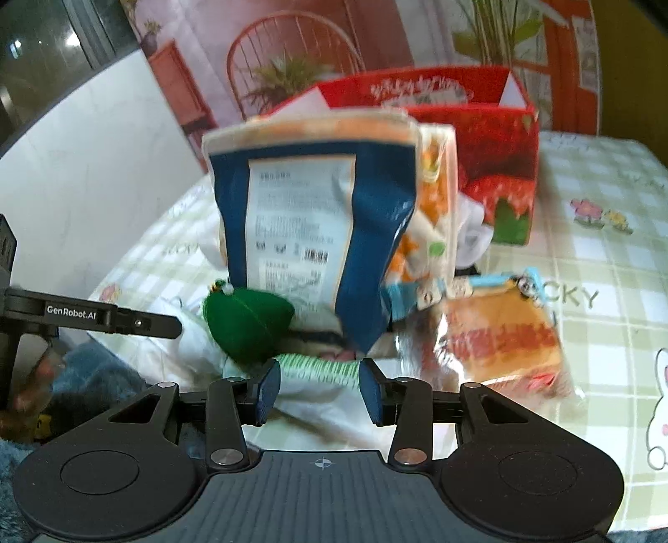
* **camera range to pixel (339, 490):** 5 centimetres
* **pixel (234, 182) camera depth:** 23 centimetres
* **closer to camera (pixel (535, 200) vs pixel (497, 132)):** pixel (497, 132)
